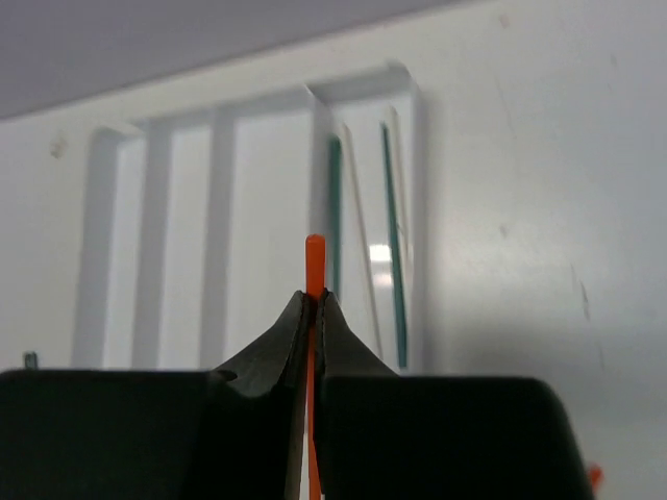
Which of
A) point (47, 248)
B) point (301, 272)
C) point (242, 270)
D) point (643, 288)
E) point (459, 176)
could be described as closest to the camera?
point (643, 288)

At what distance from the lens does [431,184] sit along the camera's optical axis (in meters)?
0.30

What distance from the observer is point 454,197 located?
11.61 inches

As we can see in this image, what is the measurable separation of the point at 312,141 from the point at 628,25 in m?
0.22

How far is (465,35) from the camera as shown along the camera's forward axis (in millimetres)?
300

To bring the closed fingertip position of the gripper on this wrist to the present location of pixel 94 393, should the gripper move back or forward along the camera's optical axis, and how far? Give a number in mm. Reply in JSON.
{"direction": "back", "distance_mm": 117}

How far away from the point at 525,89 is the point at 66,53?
1.405 ft

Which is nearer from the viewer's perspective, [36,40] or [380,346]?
[380,346]

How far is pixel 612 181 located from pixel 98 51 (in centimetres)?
46.1

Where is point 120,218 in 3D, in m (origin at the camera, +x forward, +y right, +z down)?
(0.429, -0.226, -0.040)

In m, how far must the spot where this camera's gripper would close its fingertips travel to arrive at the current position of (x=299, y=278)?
0.18

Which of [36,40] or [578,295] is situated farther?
[36,40]

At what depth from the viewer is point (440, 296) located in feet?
0.96

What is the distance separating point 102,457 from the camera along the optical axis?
30 mm

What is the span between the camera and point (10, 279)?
0.51 meters

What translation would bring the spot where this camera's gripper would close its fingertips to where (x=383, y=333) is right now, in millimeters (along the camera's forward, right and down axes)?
(157, 43, 42)

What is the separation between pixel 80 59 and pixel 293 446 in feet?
1.60

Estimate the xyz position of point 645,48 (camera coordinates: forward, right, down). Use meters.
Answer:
(0.254, 0.196, -0.131)

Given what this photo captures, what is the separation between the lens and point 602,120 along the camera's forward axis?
0.26 metres

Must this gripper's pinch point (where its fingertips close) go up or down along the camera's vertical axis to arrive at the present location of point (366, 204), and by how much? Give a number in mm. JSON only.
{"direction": "up", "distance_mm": 57}

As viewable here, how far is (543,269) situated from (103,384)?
283 millimetres

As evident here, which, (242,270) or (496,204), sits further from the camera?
(242,270)

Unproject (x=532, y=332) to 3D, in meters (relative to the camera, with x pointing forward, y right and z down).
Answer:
(0.268, 0.131, 0.051)

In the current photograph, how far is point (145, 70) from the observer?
1.420 ft

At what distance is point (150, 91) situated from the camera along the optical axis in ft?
1.41

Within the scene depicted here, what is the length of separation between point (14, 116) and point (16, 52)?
0.16 m

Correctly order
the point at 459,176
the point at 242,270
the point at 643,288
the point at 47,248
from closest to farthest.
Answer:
1. the point at 643,288
2. the point at 459,176
3. the point at 242,270
4. the point at 47,248
